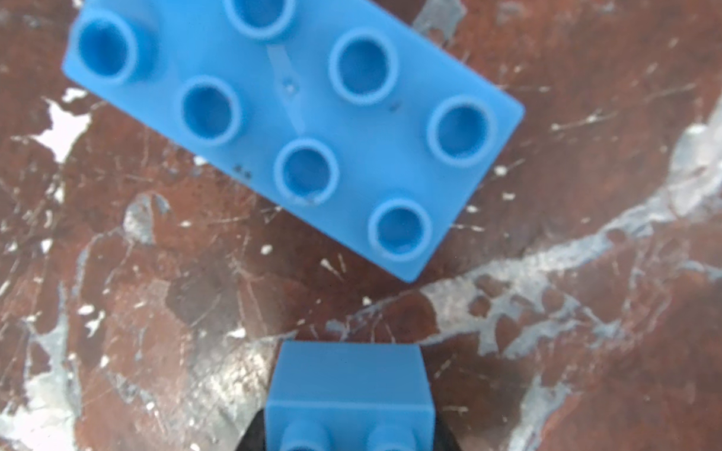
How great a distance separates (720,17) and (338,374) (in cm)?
9.5

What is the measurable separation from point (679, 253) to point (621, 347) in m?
0.02

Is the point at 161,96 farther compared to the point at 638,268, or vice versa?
the point at 638,268

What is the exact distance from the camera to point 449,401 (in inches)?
3.87

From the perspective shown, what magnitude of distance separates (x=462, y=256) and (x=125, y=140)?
0.243ft

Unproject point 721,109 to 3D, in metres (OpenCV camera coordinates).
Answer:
(0.068, -0.021, 0.079)

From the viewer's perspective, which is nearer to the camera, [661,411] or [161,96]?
[161,96]

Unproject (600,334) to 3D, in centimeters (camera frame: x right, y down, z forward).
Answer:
(5.3, 2.2, 9.3)

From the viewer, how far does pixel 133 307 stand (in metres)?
0.09

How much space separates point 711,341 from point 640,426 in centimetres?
2.4

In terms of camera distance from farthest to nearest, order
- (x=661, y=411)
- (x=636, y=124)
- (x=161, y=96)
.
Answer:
1. (x=661, y=411)
2. (x=636, y=124)
3. (x=161, y=96)

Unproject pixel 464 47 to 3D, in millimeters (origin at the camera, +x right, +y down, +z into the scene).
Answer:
(19, -31, 74)

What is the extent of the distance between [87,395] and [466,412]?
9.3cm

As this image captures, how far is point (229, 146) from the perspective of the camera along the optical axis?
0.06 metres

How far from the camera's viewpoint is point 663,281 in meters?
0.09

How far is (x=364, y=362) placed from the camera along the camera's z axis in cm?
8.7

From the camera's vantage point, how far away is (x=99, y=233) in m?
0.09

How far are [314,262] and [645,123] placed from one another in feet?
0.23

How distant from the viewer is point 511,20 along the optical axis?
0.240 feet

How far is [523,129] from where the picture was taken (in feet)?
0.26

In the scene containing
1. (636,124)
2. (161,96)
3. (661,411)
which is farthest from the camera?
(661,411)

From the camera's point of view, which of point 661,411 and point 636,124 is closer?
point 636,124

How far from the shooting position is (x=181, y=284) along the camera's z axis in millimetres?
90
